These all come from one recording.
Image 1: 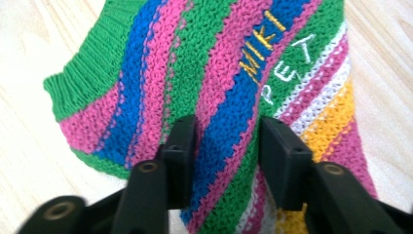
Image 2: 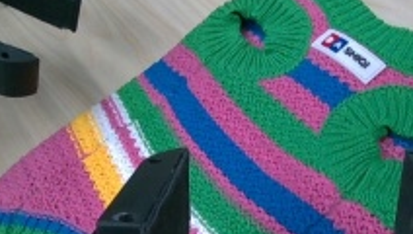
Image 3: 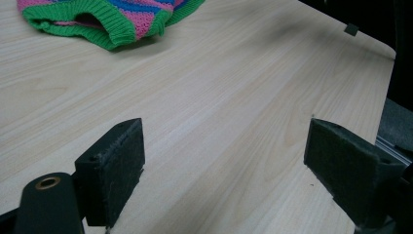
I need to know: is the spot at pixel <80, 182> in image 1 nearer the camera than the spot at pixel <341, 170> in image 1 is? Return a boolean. false
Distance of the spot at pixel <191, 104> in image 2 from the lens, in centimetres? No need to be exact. 21 cm
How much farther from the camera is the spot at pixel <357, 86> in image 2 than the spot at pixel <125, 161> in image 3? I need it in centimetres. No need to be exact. 11 cm
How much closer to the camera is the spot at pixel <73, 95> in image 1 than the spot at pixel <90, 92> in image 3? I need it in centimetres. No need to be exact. 8 cm
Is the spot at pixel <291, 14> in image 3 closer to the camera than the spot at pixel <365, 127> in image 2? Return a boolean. false
